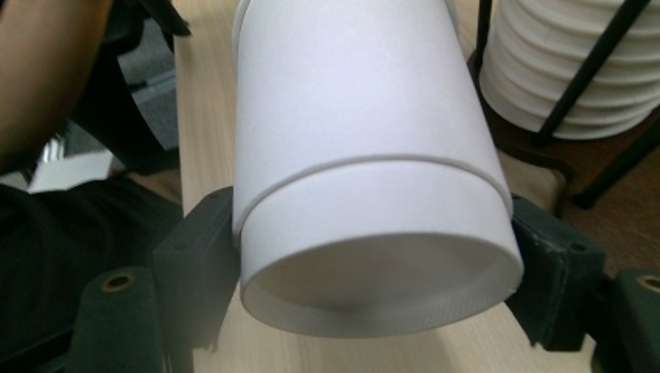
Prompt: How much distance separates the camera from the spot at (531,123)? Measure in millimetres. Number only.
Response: 177

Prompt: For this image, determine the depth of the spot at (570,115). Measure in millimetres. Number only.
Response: 162

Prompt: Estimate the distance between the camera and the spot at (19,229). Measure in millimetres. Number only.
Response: 279

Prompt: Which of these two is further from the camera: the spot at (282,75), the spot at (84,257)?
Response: spot at (84,257)

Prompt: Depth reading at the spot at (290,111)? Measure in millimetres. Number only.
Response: 61

